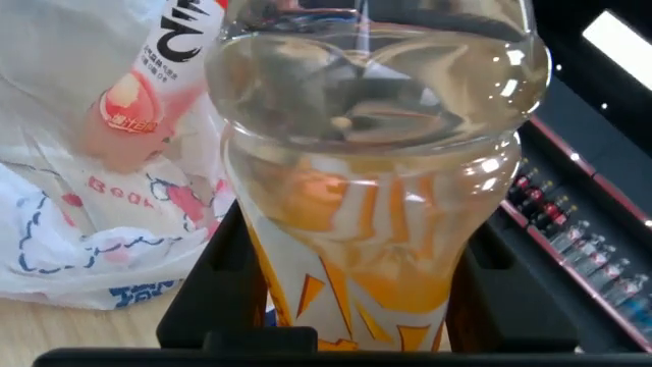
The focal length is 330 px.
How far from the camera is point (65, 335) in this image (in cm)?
17.7

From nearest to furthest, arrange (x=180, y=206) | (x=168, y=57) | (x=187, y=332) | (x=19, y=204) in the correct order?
(x=187, y=332) < (x=19, y=204) < (x=168, y=57) < (x=180, y=206)

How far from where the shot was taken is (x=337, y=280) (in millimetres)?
77

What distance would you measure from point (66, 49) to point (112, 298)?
23.0 cm

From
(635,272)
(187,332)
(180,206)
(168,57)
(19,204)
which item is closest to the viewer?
(187,332)

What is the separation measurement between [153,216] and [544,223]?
83.60 inches

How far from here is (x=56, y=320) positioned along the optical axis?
0.585 ft

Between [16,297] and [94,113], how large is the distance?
0.16 metres

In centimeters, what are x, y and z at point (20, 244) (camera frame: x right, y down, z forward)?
(-15.0, 3.1, 16.5)

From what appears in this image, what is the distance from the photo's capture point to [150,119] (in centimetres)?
27.3

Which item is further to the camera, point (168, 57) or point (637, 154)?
point (637, 154)

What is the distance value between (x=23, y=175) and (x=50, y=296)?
100mm

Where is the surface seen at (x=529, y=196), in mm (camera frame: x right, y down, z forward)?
(1208, 81, 1966)

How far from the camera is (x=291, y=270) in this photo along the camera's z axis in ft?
0.26

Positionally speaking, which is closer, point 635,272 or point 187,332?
point 187,332

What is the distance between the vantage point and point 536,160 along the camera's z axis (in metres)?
2.04

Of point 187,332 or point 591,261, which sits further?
point 591,261

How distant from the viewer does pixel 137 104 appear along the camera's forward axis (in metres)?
0.27

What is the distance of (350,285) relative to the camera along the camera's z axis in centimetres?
7.7

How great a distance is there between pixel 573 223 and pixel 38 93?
89.46 inches

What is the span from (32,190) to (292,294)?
18.9 cm

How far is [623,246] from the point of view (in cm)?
173.4

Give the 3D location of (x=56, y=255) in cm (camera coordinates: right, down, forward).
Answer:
(-13.5, 3.7, 16.8)
